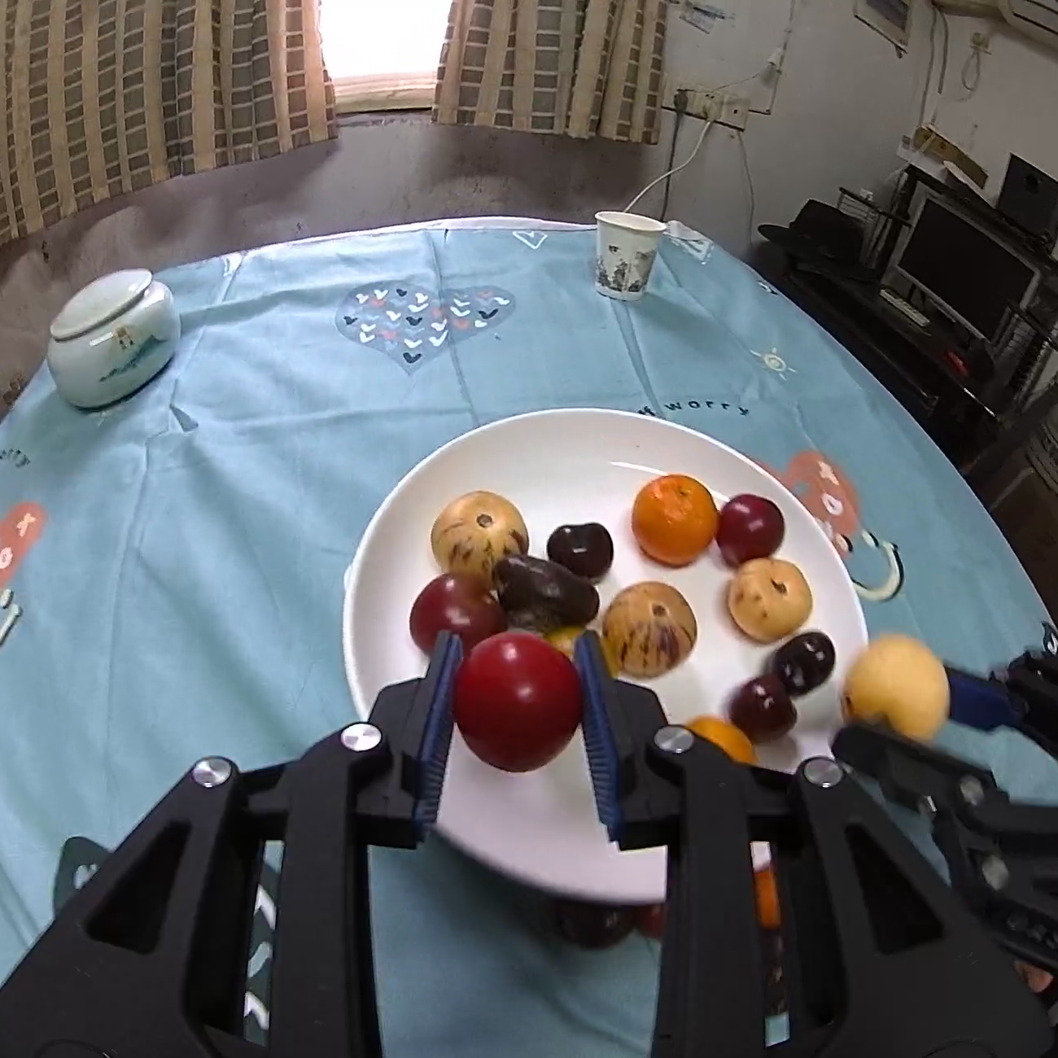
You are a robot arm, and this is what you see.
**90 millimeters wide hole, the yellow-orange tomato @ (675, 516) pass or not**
Yes.

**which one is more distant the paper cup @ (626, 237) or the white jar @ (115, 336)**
The paper cup.

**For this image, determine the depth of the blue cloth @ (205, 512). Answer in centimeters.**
Around 26.2 centimeters.

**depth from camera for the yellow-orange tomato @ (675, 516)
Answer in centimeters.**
Around 23.9 centimeters.

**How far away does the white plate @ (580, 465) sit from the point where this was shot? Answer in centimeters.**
Around 28.9 centimeters.

